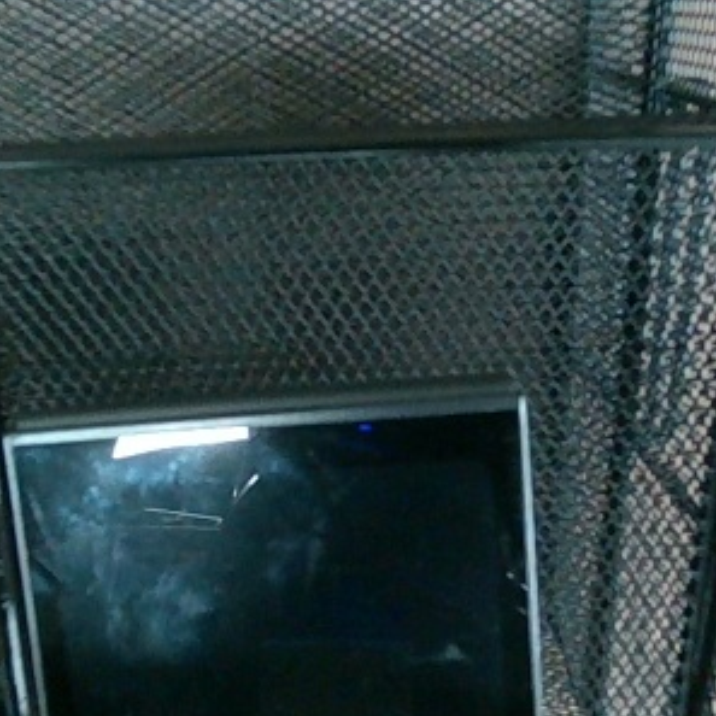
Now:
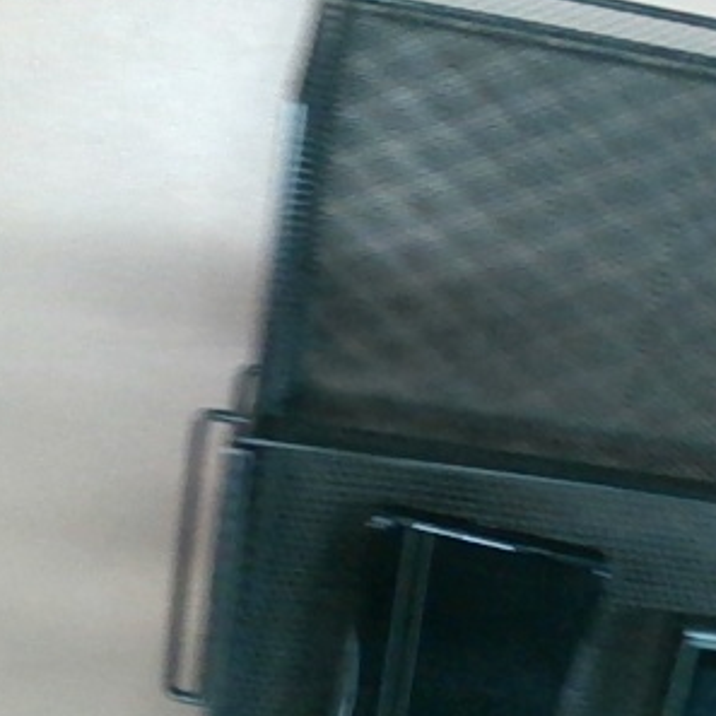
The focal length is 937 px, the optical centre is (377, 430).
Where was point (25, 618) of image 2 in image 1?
out of view
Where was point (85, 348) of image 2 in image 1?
out of view
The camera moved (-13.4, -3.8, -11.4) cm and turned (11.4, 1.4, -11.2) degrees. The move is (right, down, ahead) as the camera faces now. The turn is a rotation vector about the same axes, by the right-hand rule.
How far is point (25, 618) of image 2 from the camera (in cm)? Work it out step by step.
Match in image 1: out of view, so can't triangulate
Estimated depth ≈ 41.0 cm
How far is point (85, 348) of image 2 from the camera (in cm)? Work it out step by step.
Match in image 1: out of view, so can't triangulate
Estimated depth ≈ 38.1 cm
